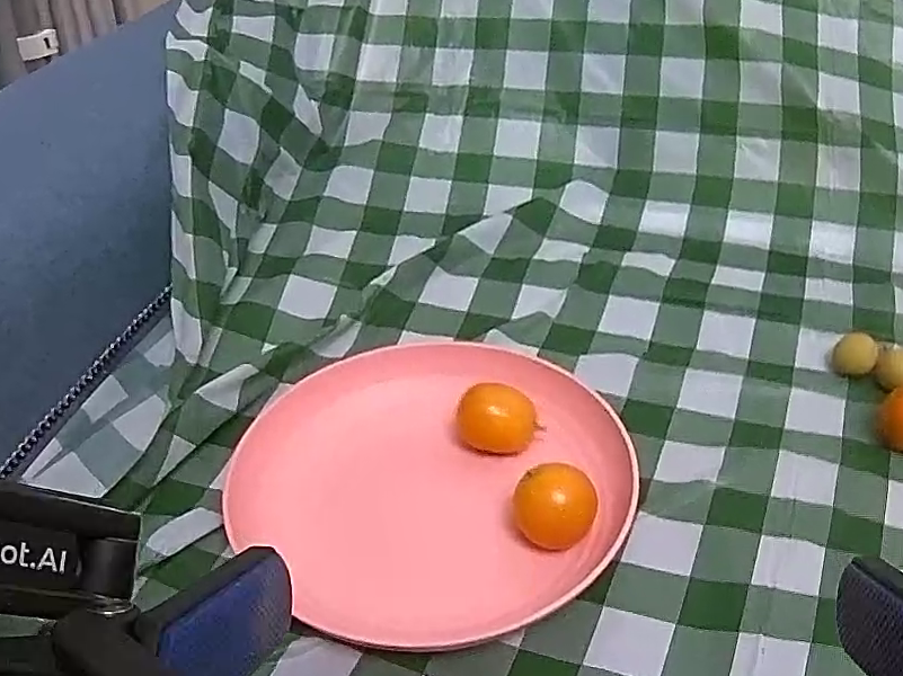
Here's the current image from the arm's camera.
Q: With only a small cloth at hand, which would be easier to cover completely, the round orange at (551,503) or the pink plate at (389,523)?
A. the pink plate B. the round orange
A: B
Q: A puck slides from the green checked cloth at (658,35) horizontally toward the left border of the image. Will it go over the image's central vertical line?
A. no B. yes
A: B
